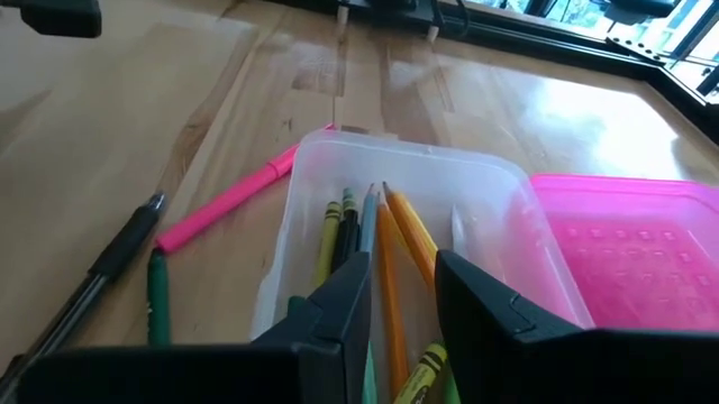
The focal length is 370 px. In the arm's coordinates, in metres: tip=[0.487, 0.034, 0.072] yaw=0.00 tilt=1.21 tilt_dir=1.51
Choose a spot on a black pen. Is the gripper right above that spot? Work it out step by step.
Black pen: at (112, 264)
Spot straight below the gripper: (362, 368)
Offset right in the image ≈ -0.113 m
Offset up in the image ≈ 0.031 m
Image right, in the arm's axes = (cos(yaw), sin(yaw)) = (cos(0.00), sin(0.00)) = (1.000, 0.000)
Image up, in the arm's axes = (-sin(yaw), cos(yaw)) = (0.000, 1.000)
Move = offset right × image right + offset up × image up = -0.113 × (1.000, 0.000) + 0.031 × (0.000, 1.000) = (-0.113, 0.031) m
New position = tip + move = (0.487, 0.034) + (-0.113, 0.031) = (0.374, 0.065) m
Distance to move = √((-0.113)² + 0.031²) = 0.117 m
Lined up (within 0.02 m)? 0.117 ≥ 0.02, so no
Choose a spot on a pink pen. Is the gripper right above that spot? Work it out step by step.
Pink pen: at (230, 202)
Spot straight below the gripper: (362, 368)
Offset right in the image ≈ -0.074 m
Offset up in the image ≈ 0.077 m
Image right, in the arm's axes = (cos(yaw), sin(yaw)) = (cos(0.00), sin(0.00)) = (1.000, 0.000)
Image up, in the arm's axes = (-sin(yaw), cos(yaw)) = (0.000, 1.000)
Move = offset right × image right + offset up × image up = -0.074 × (1.000, 0.000) + 0.077 × (0.000, 1.000) = (-0.074, 0.077) m
New position = tip + move = (0.487, 0.034) + (-0.074, 0.077) = (0.413, 0.111) m
Distance to move = √((-0.074)² + 0.077²) = 0.107 m
Lined up (within 0.02 m)? 0.107 ≥ 0.02, so no
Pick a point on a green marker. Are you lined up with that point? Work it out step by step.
Green marker: at (157, 297)
Spot straight below the gripper: (362, 368)
Offset right in the image ≈ -0.090 m
Offset up in the image ≈ 0.019 m
Image right, in the arm's axes = (cos(yaw), sin(yaw)) = (cos(0.00), sin(0.00)) = (1.000, 0.000)
Image up, in the arm's axes = (-sin(yaw), cos(yaw)) = (0.000, 1.000)
Move = offset right × image right + offset up × image up = -0.090 × (1.000, 0.000) + 0.019 × (0.000, 1.000) = (-0.090, 0.019) m
New position = tip + move = (0.487, 0.034) + (-0.090, 0.019) = (0.397, 0.053) m
Distance to move = √((-0.090)² + 0.019²) = 0.092 m
Lined up (within 0.02 m)? 0.092 ≥ 0.02, so no
